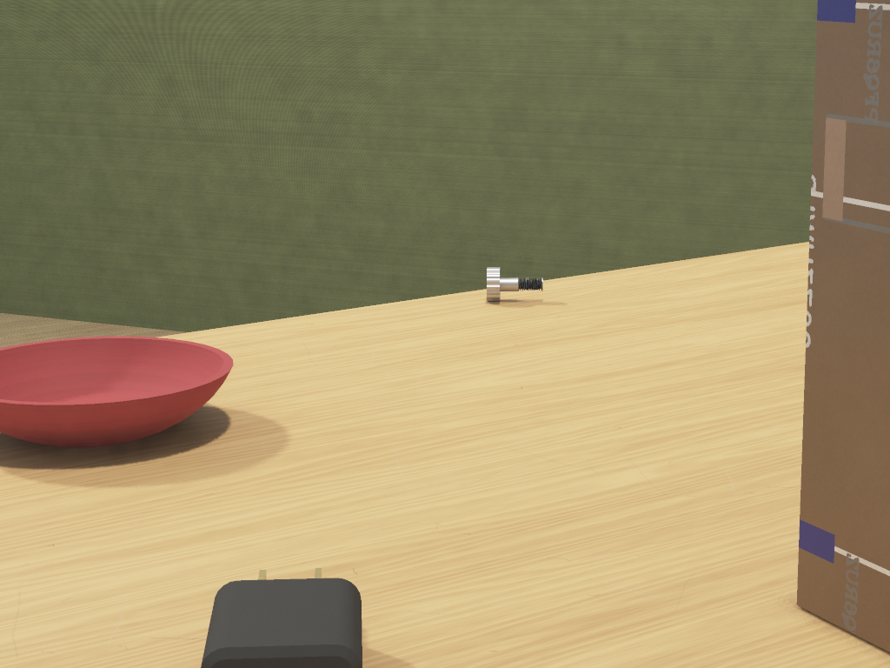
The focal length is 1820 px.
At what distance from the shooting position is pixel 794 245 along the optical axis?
2.929 ft

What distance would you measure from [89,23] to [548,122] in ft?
4.304

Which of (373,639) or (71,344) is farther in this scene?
(71,344)

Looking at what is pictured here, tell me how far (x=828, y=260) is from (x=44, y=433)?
0.827 feet

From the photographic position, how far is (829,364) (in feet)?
1.317

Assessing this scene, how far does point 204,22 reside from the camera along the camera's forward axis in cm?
460.4

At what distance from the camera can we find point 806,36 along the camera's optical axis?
3948 millimetres

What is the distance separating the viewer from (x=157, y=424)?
55.1cm

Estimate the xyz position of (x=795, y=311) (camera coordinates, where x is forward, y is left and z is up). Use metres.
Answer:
(0.742, -0.143, 0.009)

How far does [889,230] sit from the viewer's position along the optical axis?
14.92 inches

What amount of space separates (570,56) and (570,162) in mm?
243

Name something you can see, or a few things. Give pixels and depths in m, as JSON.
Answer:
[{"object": "bolt", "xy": [508, 284], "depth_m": 0.763}]

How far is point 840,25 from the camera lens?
1.266 feet

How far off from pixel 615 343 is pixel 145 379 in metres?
0.185

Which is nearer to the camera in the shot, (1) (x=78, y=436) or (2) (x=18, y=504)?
(2) (x=18, y=504)

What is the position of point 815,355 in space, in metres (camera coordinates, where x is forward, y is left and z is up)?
(0.405, -0.082, -0.005)

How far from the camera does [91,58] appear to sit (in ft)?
15.673

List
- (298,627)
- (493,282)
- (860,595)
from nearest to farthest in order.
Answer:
(298,627) → (860,595) → (493,282)
